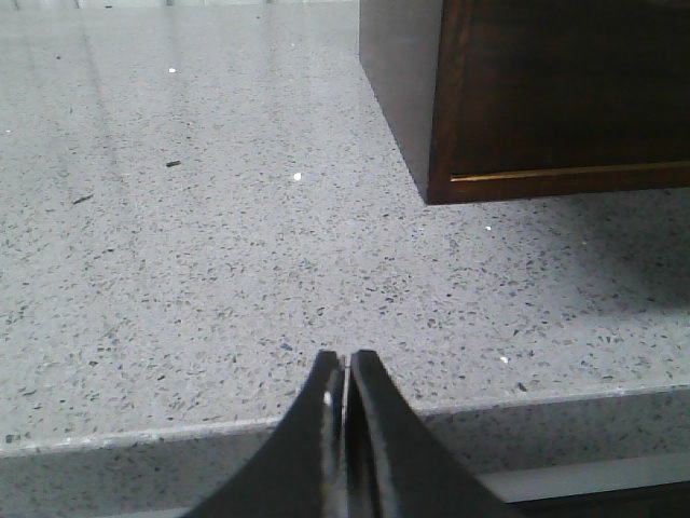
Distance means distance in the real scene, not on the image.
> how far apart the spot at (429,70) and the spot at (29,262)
The segment joining the spot at (429,70) and the spot at (29,262) has a length of 7.7 in.
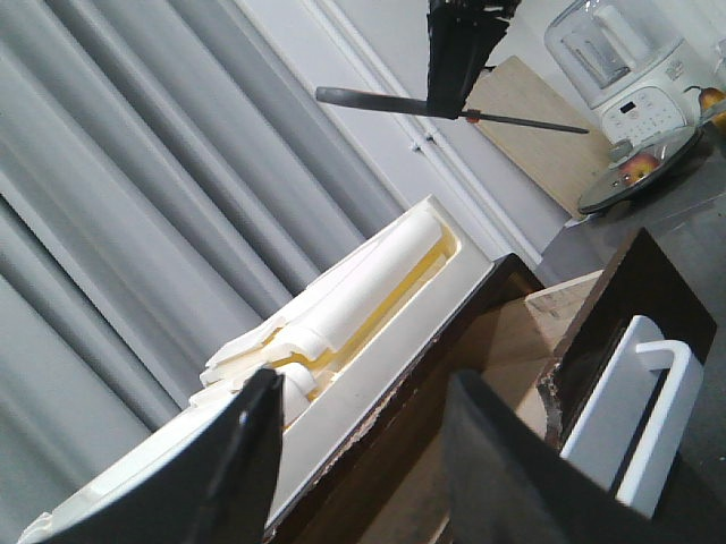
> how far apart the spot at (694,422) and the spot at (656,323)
The segment joining the spot at (694,422) and the spot at (656,323) has a length of 8.1 in.
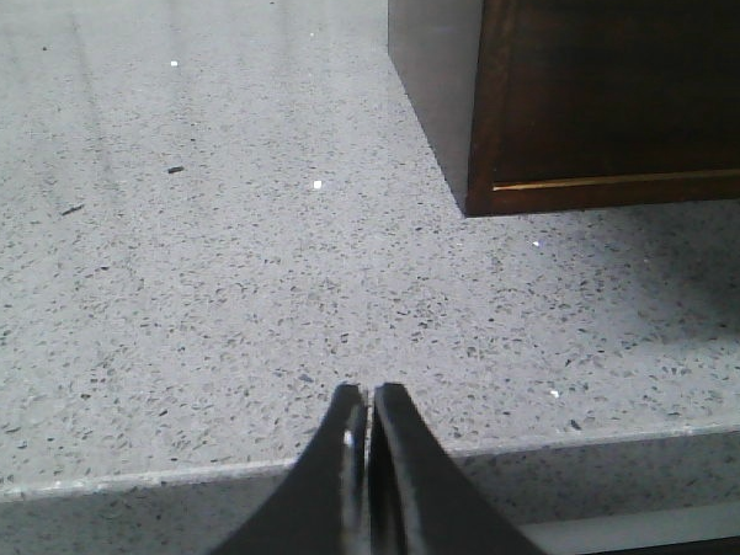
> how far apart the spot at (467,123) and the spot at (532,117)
The segment joining the spot at (467,123) and the spot at (532,117) has a length of 1.0 in.
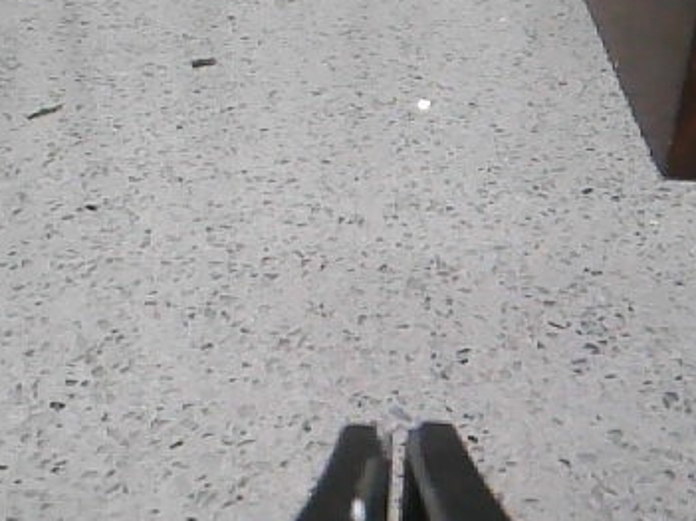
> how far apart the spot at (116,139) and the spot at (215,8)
The segment joining the spot at (116,139) and the spot at (215,8) has a length of 3.8 in.
